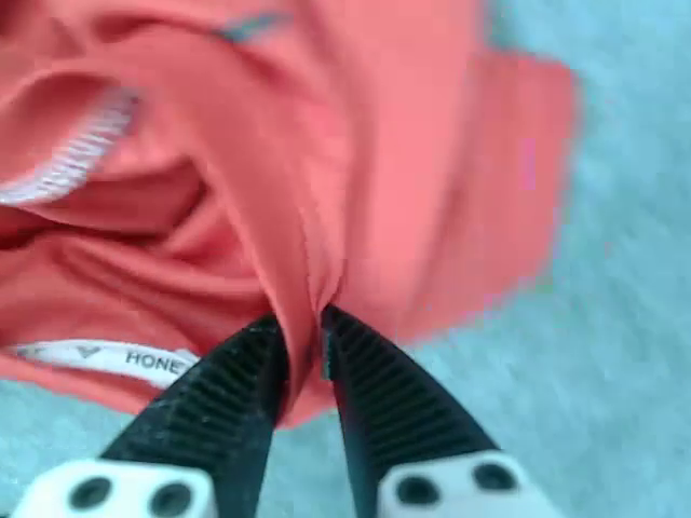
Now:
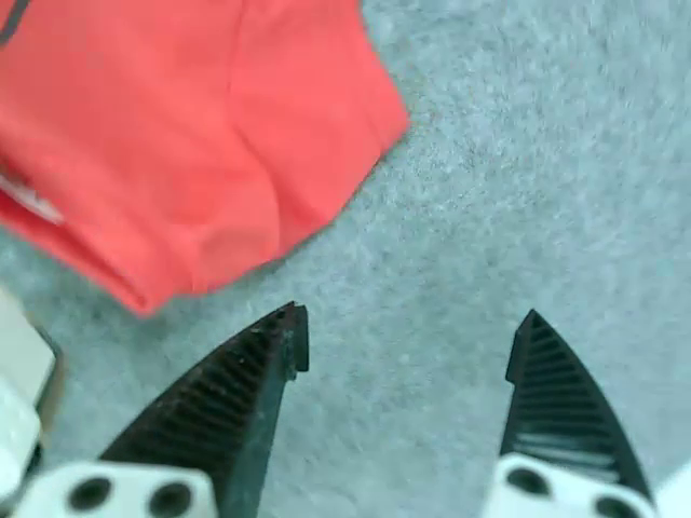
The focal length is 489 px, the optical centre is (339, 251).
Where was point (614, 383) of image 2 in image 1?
out of view
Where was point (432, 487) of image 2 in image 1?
out of view
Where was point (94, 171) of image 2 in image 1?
hidden
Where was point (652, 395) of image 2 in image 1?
out of view
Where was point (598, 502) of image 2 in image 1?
on the gripper
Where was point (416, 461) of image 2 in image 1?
out of view
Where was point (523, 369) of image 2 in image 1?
on the gripper
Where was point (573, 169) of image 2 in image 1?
out of view
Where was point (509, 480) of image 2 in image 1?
on the gripper
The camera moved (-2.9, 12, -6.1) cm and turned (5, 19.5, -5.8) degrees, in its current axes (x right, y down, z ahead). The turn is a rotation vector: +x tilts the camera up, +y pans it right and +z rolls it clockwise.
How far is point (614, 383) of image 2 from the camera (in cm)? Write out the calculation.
Match in image 1: out of view, so can't triangulate
Depth by eye ≈ 38.7 cm
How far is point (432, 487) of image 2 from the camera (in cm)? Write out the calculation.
Match in image 1: out of view, so can't triangulate
Depth by eye ≈ 36.1 cm
